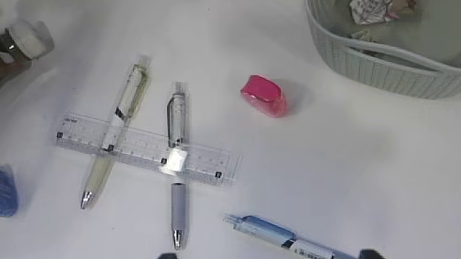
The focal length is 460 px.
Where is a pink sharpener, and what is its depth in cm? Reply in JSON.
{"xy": [260, 92], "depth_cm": 37.7}
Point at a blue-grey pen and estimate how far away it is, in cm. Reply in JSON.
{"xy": [252, 225], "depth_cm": 37.8}
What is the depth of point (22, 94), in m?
0.439
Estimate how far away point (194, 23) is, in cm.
43.7
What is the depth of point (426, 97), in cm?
37.9
